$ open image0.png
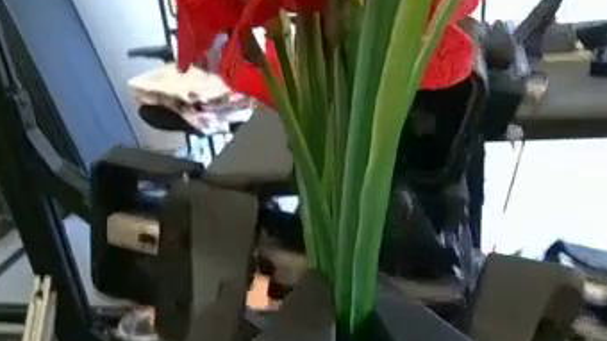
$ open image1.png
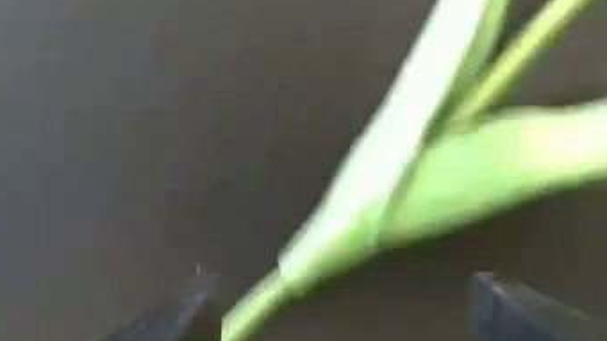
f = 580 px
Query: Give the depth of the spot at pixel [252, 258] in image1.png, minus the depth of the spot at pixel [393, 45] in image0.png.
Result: 6 cm
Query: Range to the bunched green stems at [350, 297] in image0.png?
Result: 9 cm
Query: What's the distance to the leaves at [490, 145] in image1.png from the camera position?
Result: 12 cm
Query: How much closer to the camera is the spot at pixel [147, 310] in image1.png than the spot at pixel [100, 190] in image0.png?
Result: 4 cm
